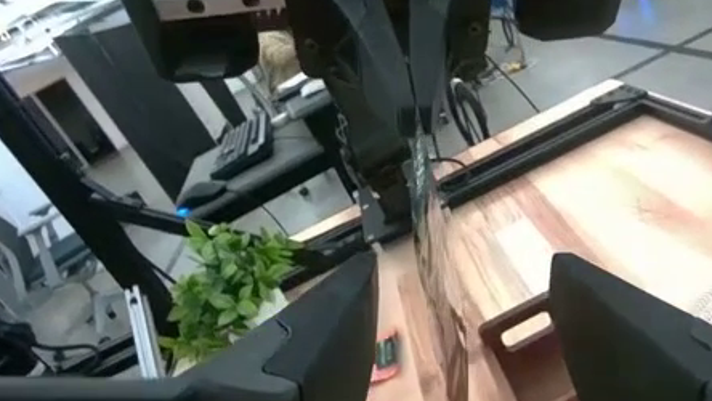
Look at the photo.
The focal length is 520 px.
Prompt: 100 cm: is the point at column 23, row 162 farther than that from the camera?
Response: No

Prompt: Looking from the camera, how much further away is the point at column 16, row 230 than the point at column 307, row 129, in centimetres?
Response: 207.4

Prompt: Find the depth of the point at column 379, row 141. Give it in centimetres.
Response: 67.8

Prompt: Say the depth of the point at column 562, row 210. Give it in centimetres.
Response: 58.4

